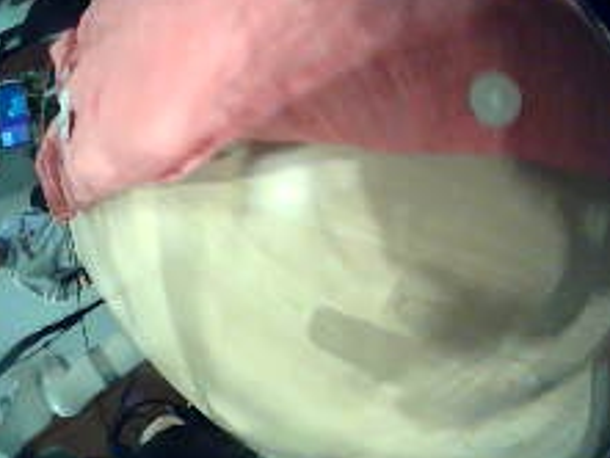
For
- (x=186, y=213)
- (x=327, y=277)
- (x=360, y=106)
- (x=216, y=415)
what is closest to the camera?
(x=360, y=106)

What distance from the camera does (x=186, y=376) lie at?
211mm

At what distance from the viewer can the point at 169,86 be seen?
0.258 feet

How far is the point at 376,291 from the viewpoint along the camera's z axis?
6.9cm

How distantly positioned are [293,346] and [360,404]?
5.2 cm

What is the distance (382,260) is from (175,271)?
13.1 centimetres

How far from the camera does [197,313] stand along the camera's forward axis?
0.427 feet

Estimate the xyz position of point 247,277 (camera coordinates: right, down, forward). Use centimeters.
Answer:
(-2.8, 2.3, 9.5)

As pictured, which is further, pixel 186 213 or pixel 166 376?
pixel 166 376

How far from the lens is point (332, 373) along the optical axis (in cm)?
9.0

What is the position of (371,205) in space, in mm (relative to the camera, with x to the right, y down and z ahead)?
(20, -7, 63)

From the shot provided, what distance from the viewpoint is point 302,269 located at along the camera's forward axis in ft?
0.26

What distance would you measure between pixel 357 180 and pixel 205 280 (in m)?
0.10

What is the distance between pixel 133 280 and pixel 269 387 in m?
0.18

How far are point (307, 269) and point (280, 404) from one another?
12.6cm

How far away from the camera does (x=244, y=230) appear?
3.43 inches

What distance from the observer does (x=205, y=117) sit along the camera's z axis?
0.08 metres

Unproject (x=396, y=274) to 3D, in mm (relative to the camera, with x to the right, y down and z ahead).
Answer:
(30, 15, 65)

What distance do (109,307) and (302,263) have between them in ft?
2.00

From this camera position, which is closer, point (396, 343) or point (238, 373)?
point (396, 343)

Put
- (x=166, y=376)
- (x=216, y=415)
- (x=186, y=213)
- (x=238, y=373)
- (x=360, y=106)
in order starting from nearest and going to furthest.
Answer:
(x=360, y=106) → (x=186, y=213) → (x=238, y=373) → (x=216, y=415) → (x=166, y=376)

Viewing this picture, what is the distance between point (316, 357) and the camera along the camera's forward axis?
9.2cm

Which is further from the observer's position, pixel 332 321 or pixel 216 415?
pixel 216 415
